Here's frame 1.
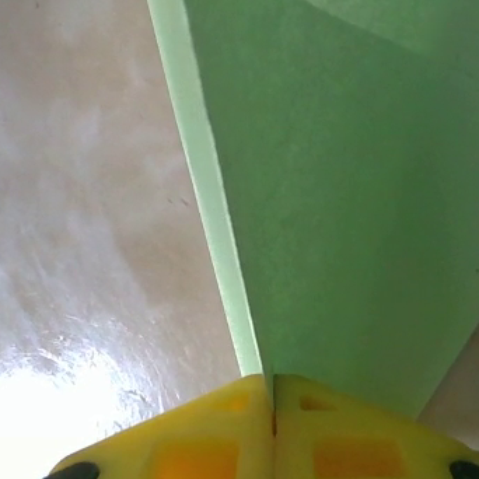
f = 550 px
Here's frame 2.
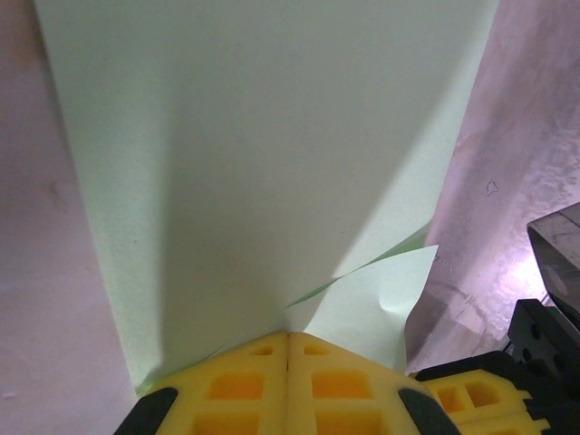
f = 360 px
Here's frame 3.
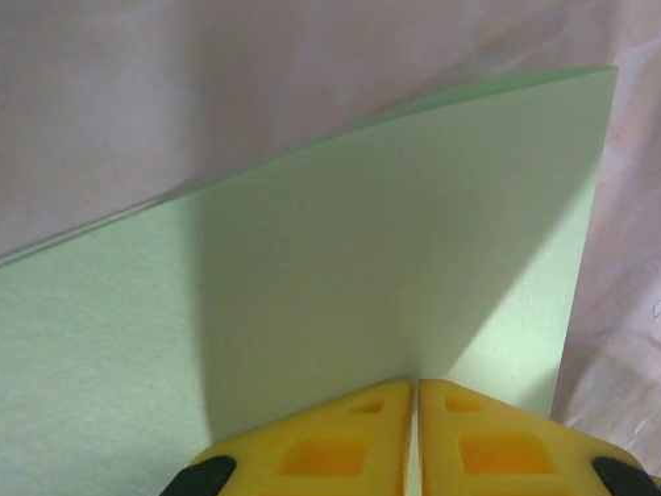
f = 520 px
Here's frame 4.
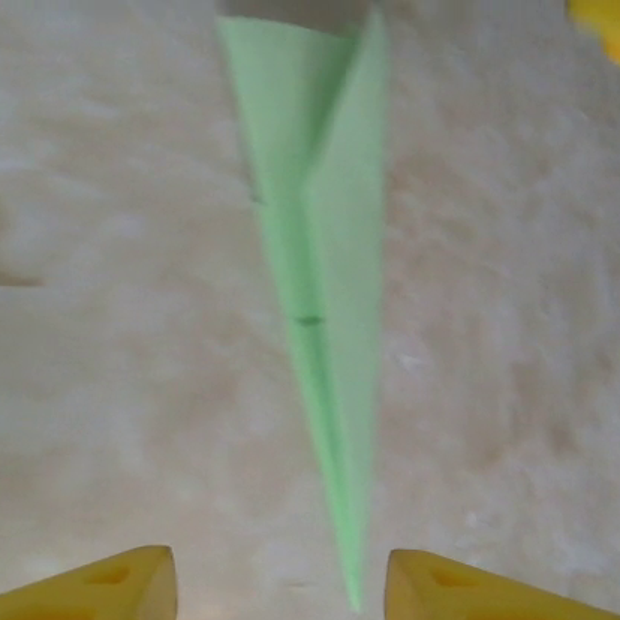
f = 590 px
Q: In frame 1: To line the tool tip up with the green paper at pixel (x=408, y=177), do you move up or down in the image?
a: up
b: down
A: a
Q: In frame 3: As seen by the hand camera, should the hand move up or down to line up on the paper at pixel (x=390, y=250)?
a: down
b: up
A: b
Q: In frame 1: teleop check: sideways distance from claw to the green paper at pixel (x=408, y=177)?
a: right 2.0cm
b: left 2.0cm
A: a
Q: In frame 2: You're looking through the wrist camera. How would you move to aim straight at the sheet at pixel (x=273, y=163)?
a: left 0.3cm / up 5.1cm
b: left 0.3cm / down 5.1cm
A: a
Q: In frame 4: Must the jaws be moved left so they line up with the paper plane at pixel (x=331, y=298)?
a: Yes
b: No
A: b
